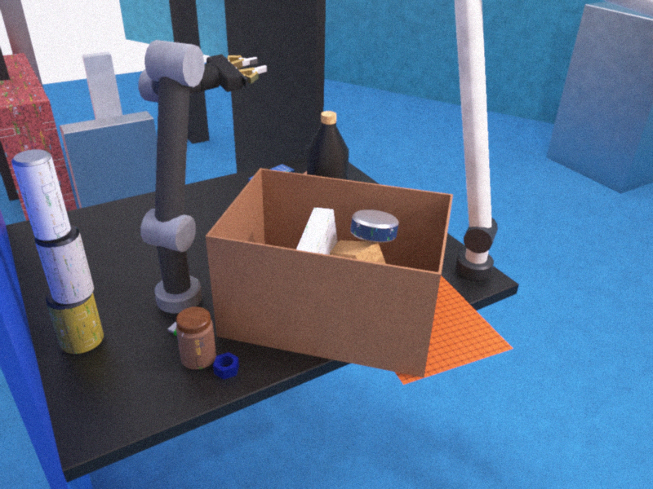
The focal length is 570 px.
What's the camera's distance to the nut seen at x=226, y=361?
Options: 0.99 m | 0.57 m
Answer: 0.99 m
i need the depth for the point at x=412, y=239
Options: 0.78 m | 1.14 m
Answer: 1.14 m
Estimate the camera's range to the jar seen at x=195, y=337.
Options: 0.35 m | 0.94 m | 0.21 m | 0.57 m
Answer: 0.94 m
